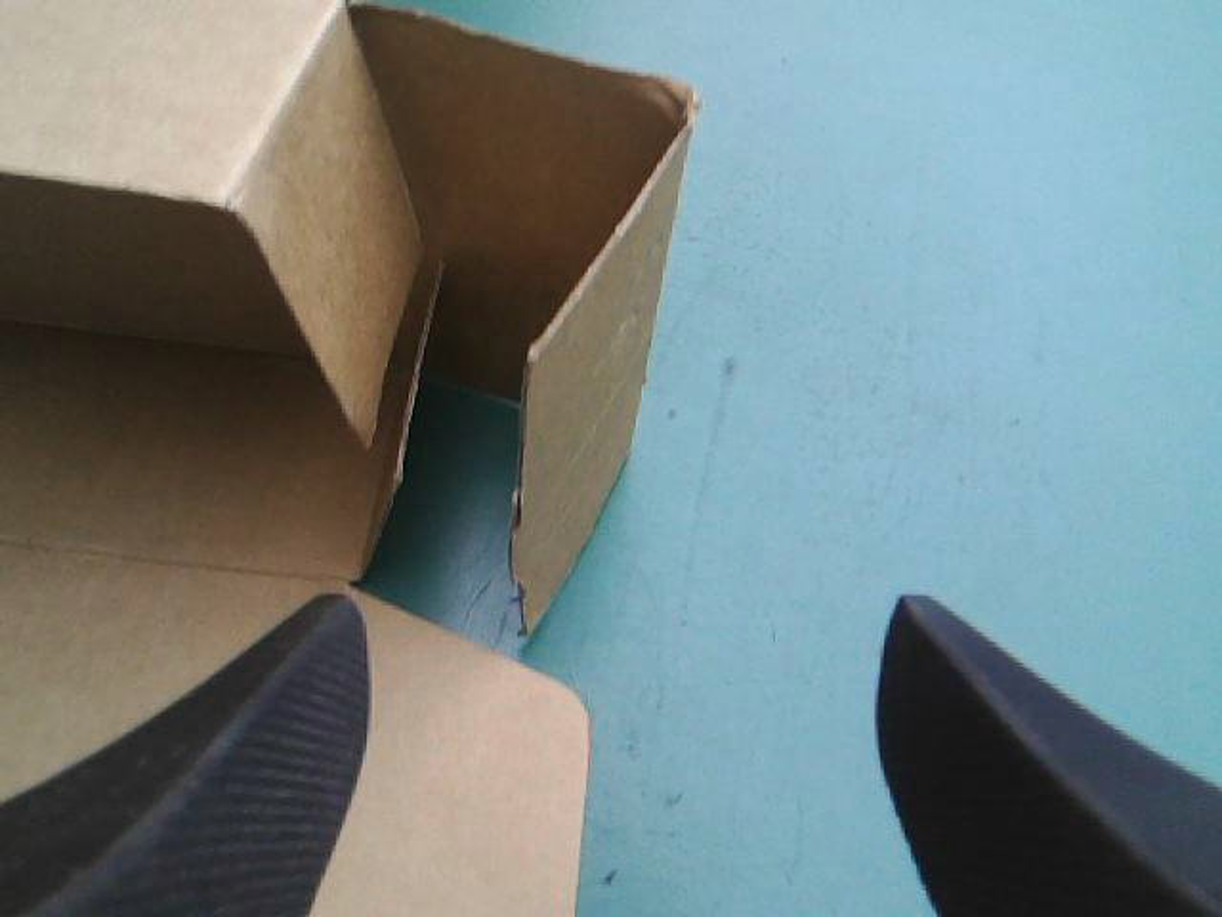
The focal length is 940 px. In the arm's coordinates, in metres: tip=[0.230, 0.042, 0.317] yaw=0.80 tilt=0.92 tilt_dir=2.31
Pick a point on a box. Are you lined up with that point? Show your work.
Box: at (239, 428)
Spot straight below the gripper: (546, 877)
Error right in the picture: about -0.138 m
Error up in the picture: about 0.163 m
Picture right, in the arm's axes = (cos(yaw), sin(yaw)) = (cos(0.80), sin(0.80)) = (0.697, 0.717)
Picture up, in the arm's axes = (-sin(yaw), cos(yaw)) = (-0.717, 0.697)
Move = error right * picture right + error up * picture up = -0.138 * (0.697, 0.717) + 0.163 * (-0.717, 0.697) = (-0.213, 0.015) m
Target = tip + move = (0.230, 0.042) + (-0.213, 0.015) = (0.017, 0.057) m
Length of the move = sqrt((-0.213)^2 + 0.015^2) = 0.214 m
Lined up (within 0.02 m)? 0.214 >= 0.02, so no
